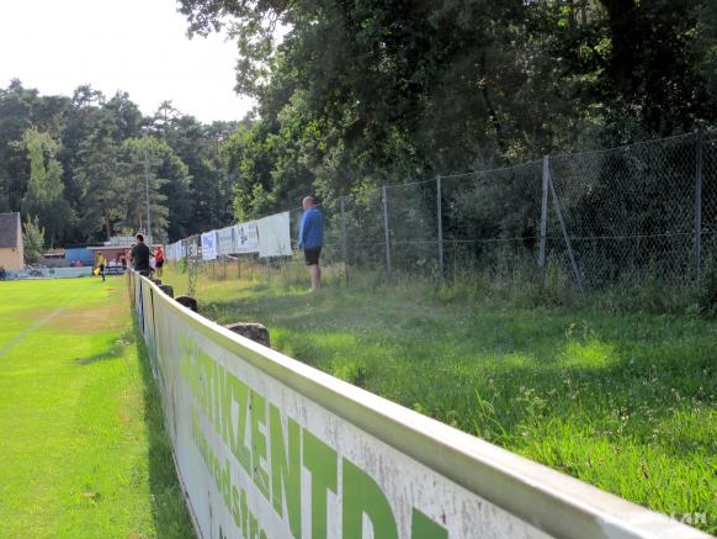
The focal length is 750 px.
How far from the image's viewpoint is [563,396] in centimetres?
508

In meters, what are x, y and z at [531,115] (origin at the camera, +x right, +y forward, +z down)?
(3.96, 17.14, -3.53)

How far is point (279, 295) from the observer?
16.0 m

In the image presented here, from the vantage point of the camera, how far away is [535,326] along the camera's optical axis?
26.9 ft

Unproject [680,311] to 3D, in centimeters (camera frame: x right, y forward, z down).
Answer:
(367, 854, 48)

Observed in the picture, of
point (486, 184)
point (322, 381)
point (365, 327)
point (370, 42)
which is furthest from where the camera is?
point (370, 42)

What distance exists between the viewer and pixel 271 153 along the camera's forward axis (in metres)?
24.4

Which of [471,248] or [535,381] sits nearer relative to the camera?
[535,381]

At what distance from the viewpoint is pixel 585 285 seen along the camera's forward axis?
403 inches

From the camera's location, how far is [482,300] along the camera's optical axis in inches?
442

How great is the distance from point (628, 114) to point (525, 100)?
7.88 ft

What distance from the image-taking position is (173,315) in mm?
5016

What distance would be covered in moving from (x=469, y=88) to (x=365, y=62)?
8.00ft

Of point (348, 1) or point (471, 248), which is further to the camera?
point (348, 1)

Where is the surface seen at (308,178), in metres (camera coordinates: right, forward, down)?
(-3.24, 48.76, -5.93)

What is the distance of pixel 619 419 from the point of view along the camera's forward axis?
440 centimetres

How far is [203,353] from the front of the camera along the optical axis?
11.5ft

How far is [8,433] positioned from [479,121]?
1314 cm

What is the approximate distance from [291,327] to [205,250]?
78.8ft

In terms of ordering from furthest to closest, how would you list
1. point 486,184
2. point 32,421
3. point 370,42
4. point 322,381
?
point 370,42 > point 486,184 > point 32,421 > point 322,381

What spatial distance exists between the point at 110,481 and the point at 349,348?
2912 mm

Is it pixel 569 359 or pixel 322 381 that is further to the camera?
pixel 569 359

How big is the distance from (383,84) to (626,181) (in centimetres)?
823
